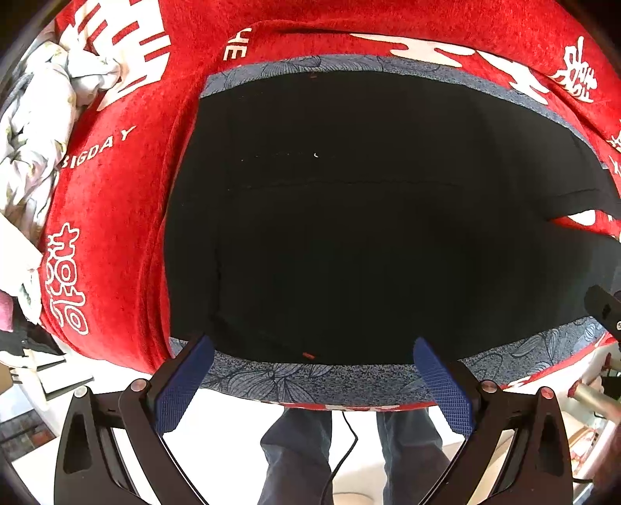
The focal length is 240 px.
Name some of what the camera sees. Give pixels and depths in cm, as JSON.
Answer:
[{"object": "black pants", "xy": [368, 233], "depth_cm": 16.7}, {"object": "red blanket", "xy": [116, 217], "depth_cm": 21.9}]

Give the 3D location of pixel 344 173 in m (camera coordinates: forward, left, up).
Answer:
(0.171, -0.025, 0.069)

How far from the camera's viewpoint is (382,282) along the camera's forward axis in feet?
0.540

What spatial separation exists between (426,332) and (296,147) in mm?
177

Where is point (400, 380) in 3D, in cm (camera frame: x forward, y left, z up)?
(16.6, -7.1, -9.3)

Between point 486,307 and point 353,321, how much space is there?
0.113 m

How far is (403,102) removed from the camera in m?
0.173

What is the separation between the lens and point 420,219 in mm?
164

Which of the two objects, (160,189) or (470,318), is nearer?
(470,318)

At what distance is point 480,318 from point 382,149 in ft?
0.518

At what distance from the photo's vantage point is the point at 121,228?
8.61 inches

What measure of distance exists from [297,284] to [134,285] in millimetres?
197

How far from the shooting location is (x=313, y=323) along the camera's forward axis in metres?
0.171

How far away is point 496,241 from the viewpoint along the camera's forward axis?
15.7 centimetres

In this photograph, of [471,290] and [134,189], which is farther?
[134,189]

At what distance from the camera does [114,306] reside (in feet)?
0.714

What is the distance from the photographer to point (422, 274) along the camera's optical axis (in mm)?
162
